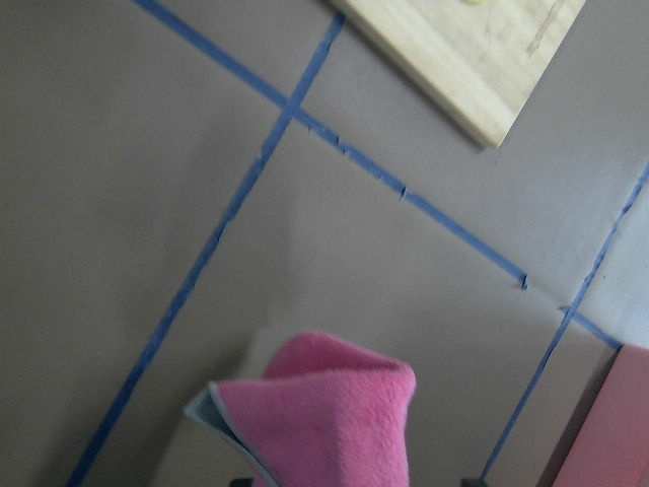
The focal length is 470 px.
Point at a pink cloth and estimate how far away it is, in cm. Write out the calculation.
Position in the image: (320, 423)
Opposite edges: (221, 409), (407, 409)
Apparent size = 407 - 221 = 186 px
Physical size ~ 10.8 cm
Distance = focal length * physical size / apparent size = 470 * 10.8 / 186 = 27.3 cm
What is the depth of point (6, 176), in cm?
31.2
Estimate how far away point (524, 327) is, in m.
0.515
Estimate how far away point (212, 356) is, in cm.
38.6
